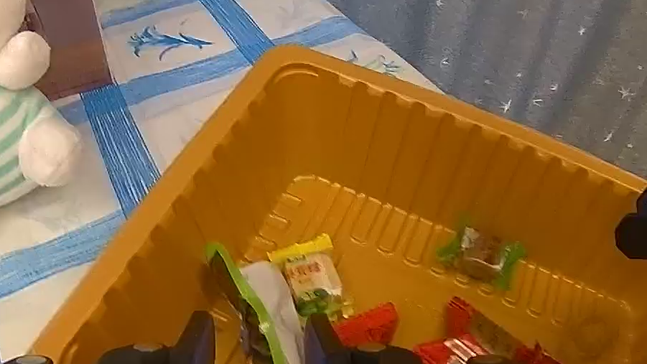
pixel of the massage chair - No massage chair visible.
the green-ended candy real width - 2.5 centimetres.
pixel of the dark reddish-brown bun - Dark reddish-brown bun not visible.
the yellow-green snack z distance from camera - 25.2 centimetres.
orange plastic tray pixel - (419,141)
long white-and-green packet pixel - (276,349)
